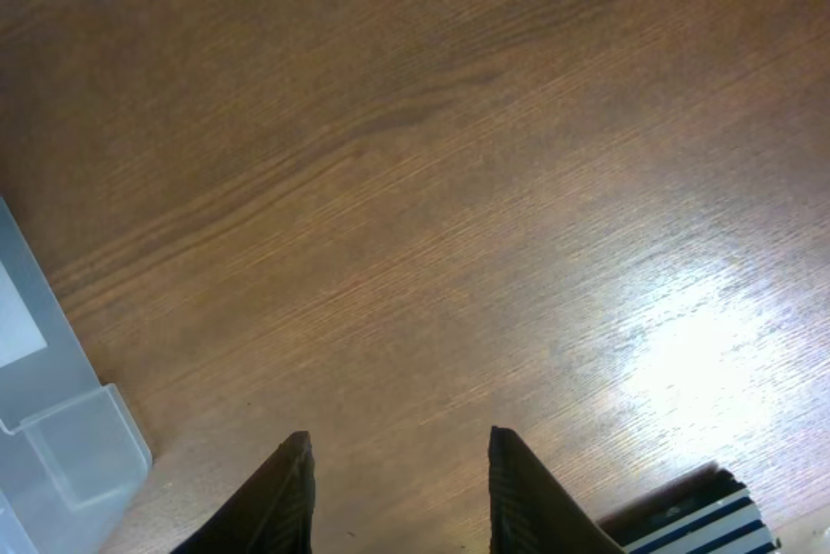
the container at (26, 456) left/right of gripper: left
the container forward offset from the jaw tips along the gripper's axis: 193 mm
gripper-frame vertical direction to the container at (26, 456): down
